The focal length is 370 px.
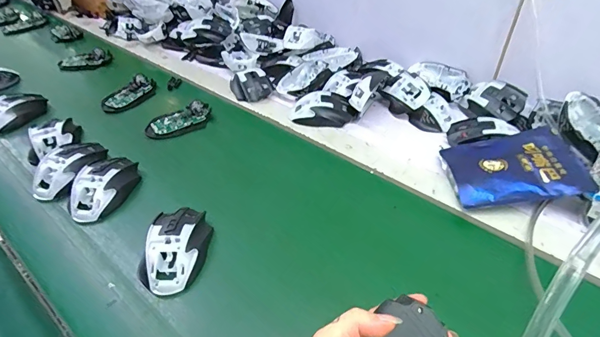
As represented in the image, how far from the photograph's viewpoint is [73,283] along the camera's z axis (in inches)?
17.11

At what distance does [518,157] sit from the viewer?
1.666 ft

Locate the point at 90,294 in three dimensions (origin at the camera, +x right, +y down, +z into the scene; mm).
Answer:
(-235, 142, 420)

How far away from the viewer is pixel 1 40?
1019 mm

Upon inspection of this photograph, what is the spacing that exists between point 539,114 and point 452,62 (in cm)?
18.4

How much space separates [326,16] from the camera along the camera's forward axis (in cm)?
85.7

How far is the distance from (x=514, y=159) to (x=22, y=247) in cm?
66.6

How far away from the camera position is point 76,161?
1.802ft

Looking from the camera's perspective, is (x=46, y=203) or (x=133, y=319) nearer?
(x=133, y=319)

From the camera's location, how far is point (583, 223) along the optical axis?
0.46 metres

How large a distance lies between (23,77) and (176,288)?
705 millimetres

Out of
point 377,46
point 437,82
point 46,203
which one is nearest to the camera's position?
point 46,203

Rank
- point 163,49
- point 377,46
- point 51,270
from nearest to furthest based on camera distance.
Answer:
point 51,270 → point 377,46 → point 163,49

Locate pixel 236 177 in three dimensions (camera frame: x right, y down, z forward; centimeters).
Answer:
(-12.4, 1.7, 72.5)

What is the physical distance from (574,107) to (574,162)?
0.402 feet

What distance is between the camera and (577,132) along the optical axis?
533 millimetres

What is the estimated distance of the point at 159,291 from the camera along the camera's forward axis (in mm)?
416

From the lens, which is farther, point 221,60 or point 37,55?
point 37,55

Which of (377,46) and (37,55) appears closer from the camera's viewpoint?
(377,46)

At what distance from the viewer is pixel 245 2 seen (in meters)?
0.91

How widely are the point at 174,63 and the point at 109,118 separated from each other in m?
0.23

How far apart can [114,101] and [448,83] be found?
63.6 cm

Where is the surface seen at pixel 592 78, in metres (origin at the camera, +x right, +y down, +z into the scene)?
(0.435, -0.134, 0.555)
